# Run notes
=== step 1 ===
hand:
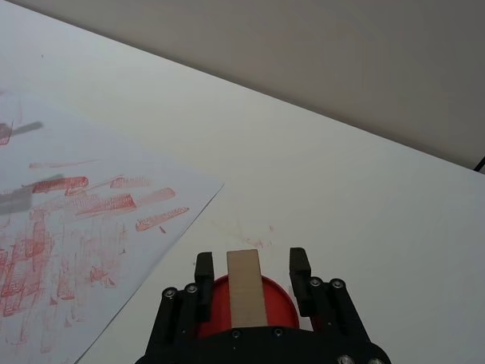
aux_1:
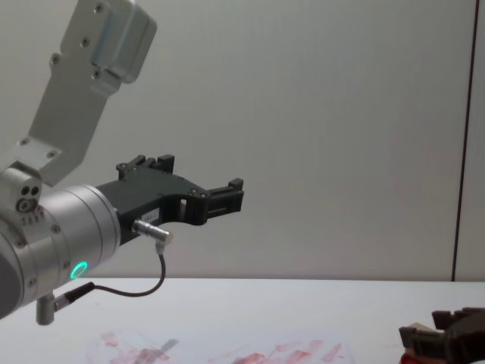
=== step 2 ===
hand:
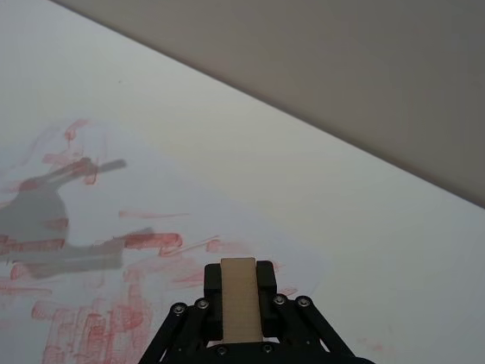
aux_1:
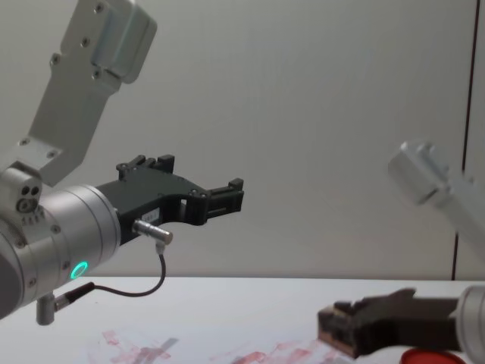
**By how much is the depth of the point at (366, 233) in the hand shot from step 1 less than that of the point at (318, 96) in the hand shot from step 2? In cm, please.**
11.1

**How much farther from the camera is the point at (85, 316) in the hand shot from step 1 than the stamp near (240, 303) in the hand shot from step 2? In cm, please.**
4.3

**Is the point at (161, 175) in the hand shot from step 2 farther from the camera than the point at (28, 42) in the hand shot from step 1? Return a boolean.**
false

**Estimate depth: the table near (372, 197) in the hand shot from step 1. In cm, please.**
27.8

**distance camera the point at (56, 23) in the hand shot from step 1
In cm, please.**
45.5

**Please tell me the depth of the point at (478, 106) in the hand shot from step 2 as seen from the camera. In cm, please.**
28.1

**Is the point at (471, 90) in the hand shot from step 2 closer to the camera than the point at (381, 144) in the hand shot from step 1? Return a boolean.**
true

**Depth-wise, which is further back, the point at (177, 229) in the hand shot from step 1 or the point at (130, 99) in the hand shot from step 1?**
point at (130, 99) in the hand shot from step 1

